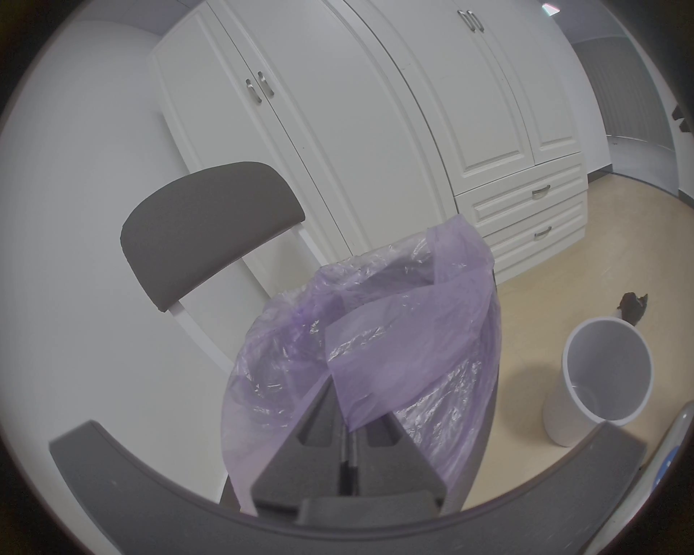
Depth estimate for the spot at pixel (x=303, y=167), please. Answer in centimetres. 52.5 cm
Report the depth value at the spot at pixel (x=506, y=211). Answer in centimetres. 53.7 cm
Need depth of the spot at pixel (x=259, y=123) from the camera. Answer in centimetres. 45.5 cm
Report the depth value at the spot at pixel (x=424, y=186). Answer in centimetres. 53.4 cm
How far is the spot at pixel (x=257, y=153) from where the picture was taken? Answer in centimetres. 50.3 cm
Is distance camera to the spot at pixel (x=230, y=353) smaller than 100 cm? yes
